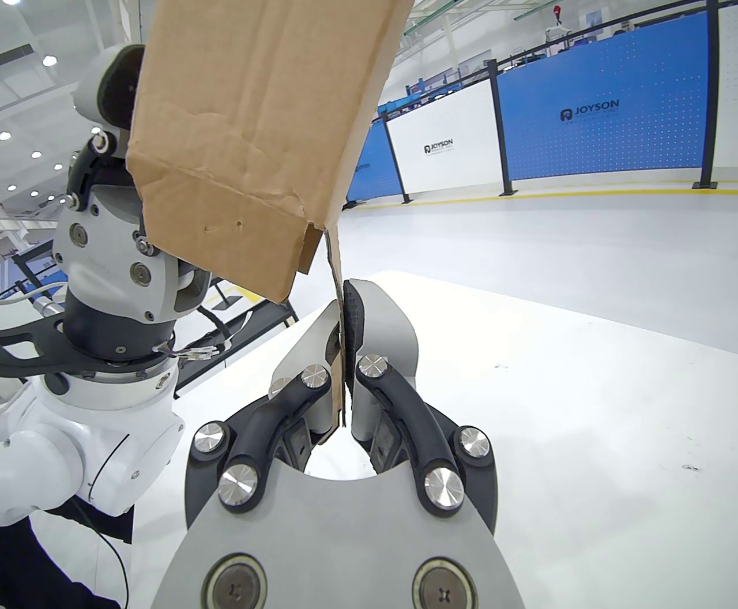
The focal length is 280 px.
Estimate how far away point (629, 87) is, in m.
1.64
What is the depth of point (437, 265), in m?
1.96
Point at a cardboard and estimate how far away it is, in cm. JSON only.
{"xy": [257, 100], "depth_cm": 9.1}
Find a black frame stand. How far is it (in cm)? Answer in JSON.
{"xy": [508, 191], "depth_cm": 255.7}
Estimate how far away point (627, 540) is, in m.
0.17
